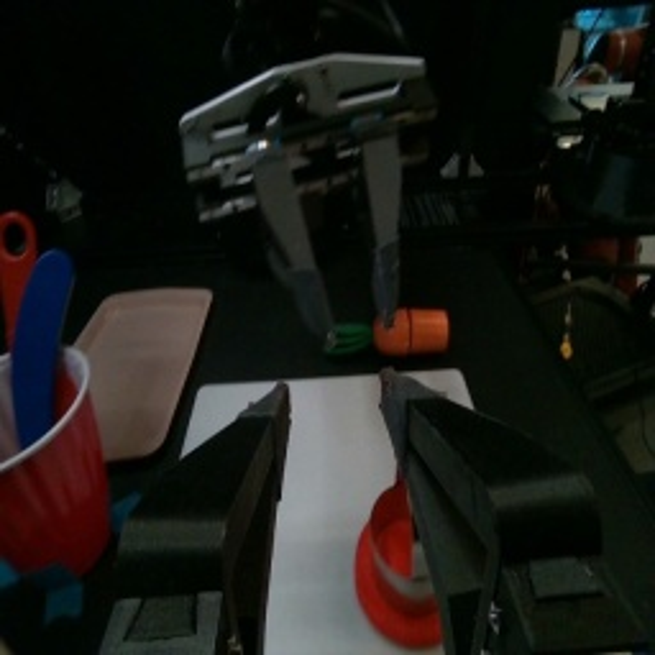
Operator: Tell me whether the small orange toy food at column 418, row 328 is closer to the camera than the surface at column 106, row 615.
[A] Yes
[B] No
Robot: B
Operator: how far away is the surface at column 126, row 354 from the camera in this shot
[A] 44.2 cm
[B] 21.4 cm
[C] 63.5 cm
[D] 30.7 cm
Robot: A
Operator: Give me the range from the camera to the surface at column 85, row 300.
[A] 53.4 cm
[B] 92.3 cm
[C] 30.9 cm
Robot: A
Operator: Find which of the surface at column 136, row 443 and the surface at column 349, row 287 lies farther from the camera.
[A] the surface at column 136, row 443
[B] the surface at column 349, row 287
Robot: B
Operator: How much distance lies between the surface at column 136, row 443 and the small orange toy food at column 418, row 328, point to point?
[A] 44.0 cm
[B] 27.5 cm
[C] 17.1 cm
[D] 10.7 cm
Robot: B
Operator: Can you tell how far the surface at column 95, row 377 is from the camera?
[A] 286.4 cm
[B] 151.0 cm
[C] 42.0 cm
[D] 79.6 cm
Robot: C
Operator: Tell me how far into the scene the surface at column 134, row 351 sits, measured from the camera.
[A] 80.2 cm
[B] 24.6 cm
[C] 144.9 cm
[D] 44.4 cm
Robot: D
